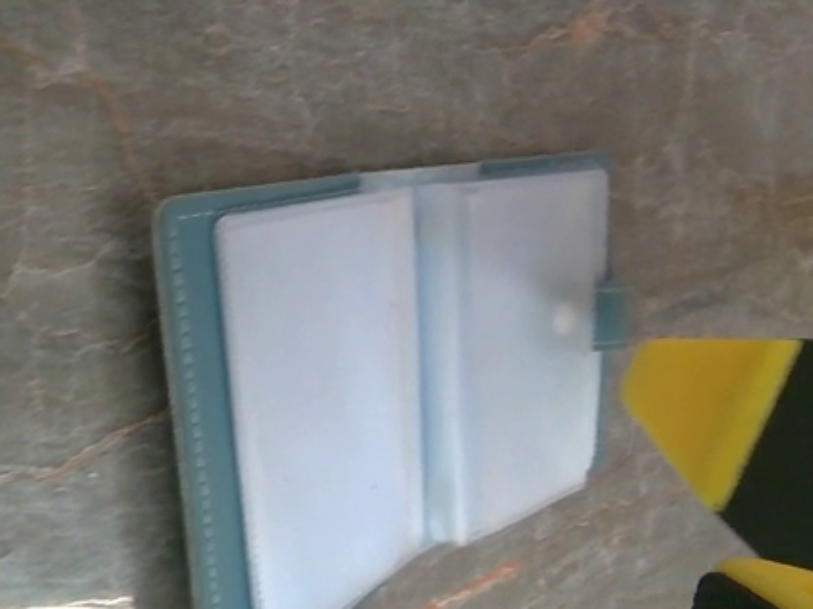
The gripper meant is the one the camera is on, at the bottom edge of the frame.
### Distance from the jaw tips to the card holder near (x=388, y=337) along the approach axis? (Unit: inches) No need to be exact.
3 inches or so.

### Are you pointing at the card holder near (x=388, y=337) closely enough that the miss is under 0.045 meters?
yes

